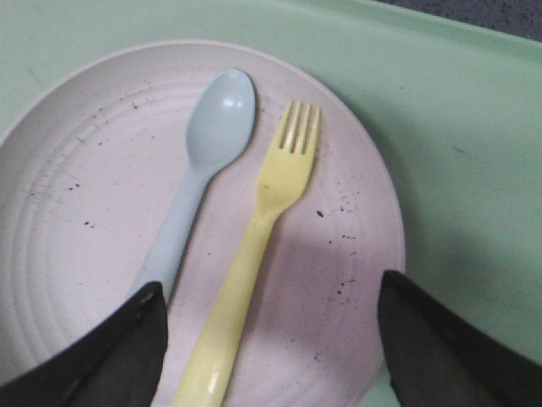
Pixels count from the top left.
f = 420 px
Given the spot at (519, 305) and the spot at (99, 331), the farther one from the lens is the spot at (519, 305).
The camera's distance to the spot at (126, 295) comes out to 207 millimetres.
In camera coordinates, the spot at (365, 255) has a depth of 196 millimetres.
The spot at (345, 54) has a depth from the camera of 225 millimetres.
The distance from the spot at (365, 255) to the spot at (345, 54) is 108 millimetres.
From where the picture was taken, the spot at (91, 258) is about 213 millimetres away.
